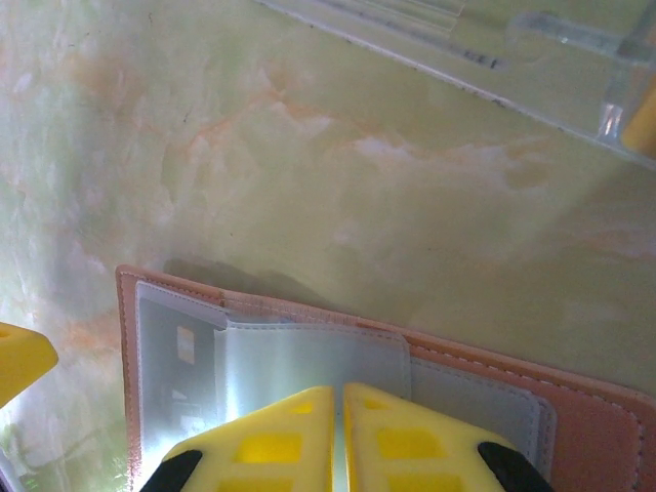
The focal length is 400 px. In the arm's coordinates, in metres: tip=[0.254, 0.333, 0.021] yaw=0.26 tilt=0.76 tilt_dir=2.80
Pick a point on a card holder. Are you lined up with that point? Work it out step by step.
Card holder: at (574, 410)
Where the gripper would land, going straight down: (358, 391)
Gap right in the image ≈ 0.047 m
Gap up in the image ≈ 0.007 m (as if seen from straight overhead; perspective puts the point's pixel below the landing spot)
Image right, in the arm's axes = (cos(yaw), sin(yaw)) = (cos(0.26), sin(0.26)) = (0.966, 0.257)
Image up, in the arm's axes = (-sin(yaw), cos(yaw)) = (-0.257, 0.966)
Move = gap right * image right + gap up * image up = 0.047 * (0.966, 0.257) + 0.007 * (-0.257, 0.966) = (0.044, 0.019) m
New position = tip + move = (0.254, 0.333) + (0.044, 0.019) = (0.298, 0.352) m
Distance to move = sqrt(0.044^2 + 0.019^2) = 0.048 m
Lined up (within 0.02 m)? 0.048 >= 0.02, so no
